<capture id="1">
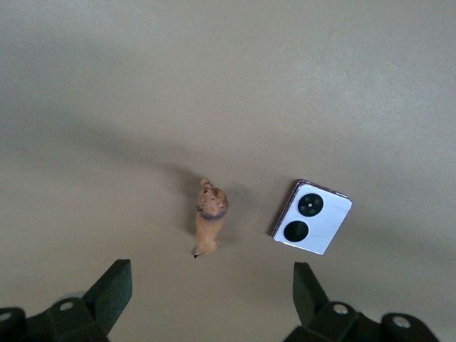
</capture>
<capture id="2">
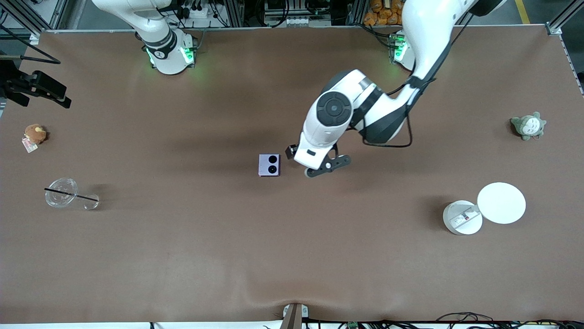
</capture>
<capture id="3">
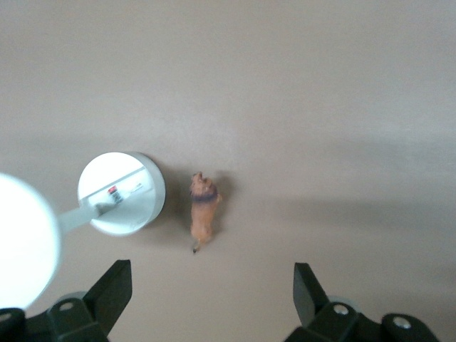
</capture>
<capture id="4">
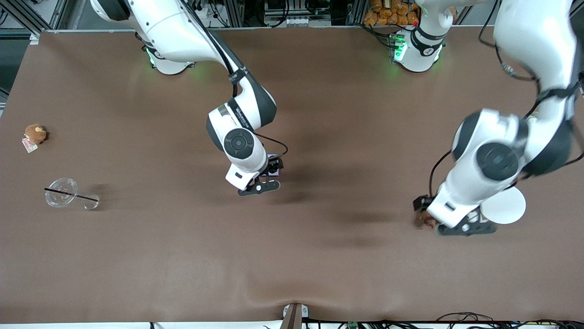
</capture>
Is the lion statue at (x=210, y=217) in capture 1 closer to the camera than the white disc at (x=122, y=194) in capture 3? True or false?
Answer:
True.
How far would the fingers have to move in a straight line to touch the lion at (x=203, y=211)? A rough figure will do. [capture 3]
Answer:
18 cm.
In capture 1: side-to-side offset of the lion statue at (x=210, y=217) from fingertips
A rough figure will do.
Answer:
Left: 1 cm.
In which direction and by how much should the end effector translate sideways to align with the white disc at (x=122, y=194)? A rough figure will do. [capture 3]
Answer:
Left: 14 cm.
